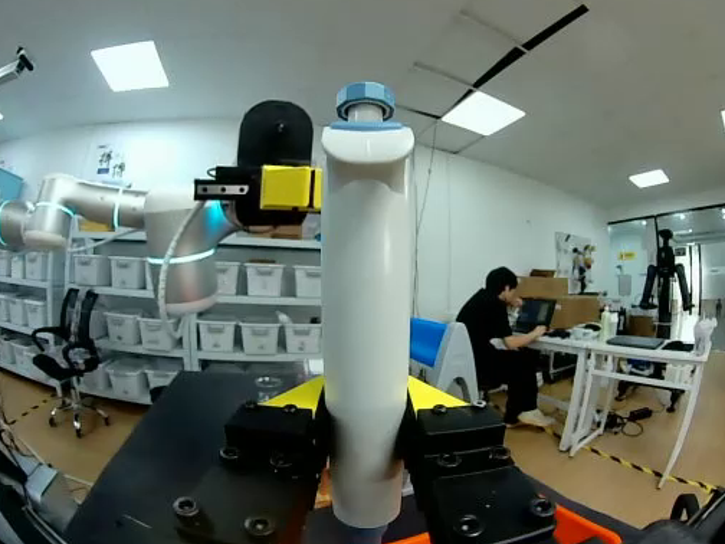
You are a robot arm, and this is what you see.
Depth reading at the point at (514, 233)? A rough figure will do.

3.5 metres

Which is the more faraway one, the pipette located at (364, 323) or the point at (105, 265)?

the point at (105, 265)

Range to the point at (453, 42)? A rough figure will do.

1.5 metres

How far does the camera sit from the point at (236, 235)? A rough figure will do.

2.2 metres

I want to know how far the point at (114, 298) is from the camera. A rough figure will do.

2.0 metres

